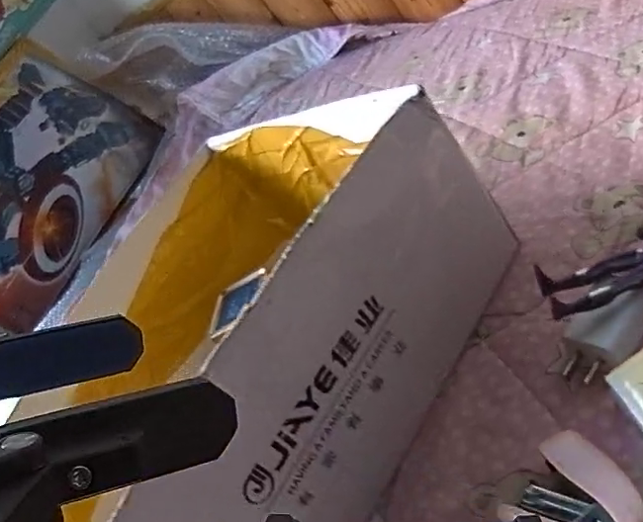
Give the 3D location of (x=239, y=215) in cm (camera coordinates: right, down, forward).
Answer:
(-6.5, -3.7, 48.4)

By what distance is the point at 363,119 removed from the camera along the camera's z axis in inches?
13.15

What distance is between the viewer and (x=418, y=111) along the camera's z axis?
289mm

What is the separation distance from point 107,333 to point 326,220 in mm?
106

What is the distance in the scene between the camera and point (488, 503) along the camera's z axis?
0.246m

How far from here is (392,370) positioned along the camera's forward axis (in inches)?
11.36

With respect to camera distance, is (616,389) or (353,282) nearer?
(616,389)

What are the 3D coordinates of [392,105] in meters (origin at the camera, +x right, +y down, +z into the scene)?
(0.035, -0.082, 0.310)

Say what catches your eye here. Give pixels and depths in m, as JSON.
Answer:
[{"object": "box", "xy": [362, 351], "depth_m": 0.275}, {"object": "stapler", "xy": [587, 495], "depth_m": 0.208}]

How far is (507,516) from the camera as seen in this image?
23.5 centimetres

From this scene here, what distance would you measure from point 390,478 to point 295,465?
62mm

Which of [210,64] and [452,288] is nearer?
[452,288]

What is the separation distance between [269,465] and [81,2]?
3.350 ft

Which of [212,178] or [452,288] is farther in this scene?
[212,178]

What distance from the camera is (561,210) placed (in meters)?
0.348

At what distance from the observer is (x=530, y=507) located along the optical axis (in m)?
0.216

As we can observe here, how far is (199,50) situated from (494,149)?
1.970 ft

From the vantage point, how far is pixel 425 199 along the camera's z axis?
293 mm
